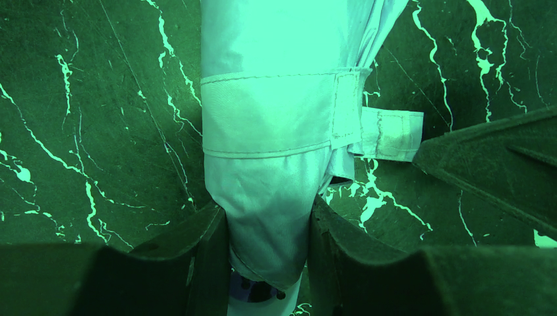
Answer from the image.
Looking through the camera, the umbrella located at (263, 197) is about 10.3 cm away.
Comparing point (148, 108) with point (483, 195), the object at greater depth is point (148, 108).
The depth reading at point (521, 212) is 10.7 cm.
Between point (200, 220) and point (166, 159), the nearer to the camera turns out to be point (200, 220).
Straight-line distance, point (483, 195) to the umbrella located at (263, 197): 9.1 cm.
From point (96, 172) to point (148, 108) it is 4.2 cm.
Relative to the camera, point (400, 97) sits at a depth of 16.5 cm.
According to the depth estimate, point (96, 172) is 14.4 cm from the camera.
